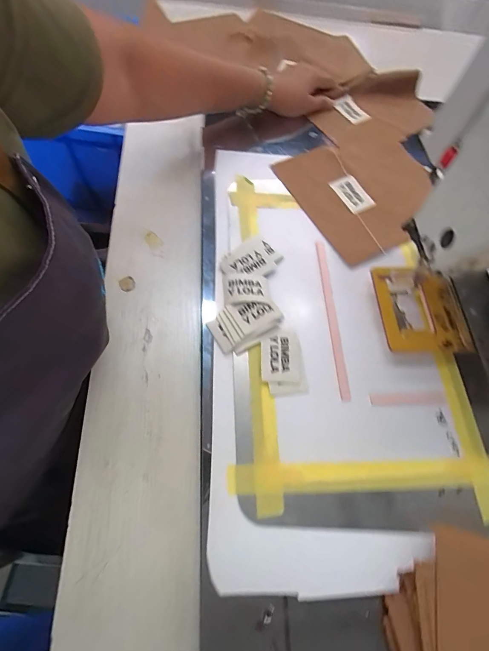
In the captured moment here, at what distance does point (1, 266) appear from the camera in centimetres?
19.1

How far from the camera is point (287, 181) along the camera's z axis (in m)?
0.433

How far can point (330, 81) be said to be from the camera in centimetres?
50.2

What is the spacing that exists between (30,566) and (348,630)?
2.500ft

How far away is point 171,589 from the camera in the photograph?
0.257m

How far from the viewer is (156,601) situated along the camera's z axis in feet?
0.832

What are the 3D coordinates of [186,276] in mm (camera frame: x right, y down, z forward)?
(-70, -59, 372)

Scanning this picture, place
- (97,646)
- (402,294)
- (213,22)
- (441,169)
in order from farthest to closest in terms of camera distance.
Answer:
(213,22), (402,294), (441,169), (97,646)

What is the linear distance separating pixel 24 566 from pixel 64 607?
63.3cm

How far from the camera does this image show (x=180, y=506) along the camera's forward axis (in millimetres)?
283

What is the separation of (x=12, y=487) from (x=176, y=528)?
0.135 metres

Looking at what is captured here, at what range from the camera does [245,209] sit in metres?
0.405

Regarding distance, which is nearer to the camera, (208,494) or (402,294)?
(208,494)

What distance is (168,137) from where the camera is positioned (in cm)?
48.5

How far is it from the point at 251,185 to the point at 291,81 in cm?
20.1

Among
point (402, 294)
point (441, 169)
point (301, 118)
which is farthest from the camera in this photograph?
point (301, 118)

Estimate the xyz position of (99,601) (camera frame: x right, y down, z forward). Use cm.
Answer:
(-11.7, 22.2, 24.9)

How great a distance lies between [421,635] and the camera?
0.781 feet

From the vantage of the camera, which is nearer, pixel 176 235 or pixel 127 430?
pixel 127 430

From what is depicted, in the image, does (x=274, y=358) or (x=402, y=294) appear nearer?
(x=274, y=358)

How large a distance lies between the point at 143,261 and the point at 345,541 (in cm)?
35.8

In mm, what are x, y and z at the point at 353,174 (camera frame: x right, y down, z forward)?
(158, -219, 449)

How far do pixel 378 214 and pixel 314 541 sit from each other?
402mm
